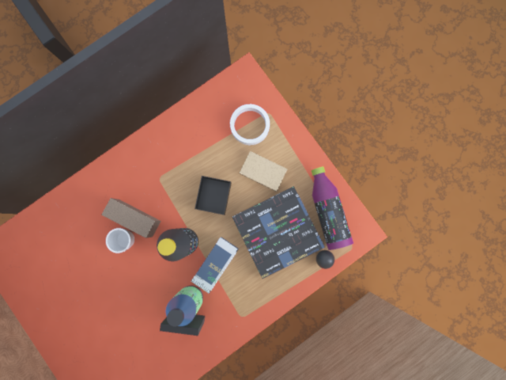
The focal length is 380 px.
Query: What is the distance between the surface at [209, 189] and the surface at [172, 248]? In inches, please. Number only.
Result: 9.3
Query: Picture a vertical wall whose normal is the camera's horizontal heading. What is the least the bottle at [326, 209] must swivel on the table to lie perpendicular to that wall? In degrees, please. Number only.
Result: 20
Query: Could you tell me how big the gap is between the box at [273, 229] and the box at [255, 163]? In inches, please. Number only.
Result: 0.3
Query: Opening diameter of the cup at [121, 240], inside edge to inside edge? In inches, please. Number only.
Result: 1.9
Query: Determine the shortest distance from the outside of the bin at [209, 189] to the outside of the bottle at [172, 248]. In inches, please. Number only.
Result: 1.9
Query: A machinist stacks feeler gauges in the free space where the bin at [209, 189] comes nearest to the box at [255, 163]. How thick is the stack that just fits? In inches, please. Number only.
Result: 1.1
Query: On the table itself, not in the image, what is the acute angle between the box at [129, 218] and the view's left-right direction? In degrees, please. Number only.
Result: 27
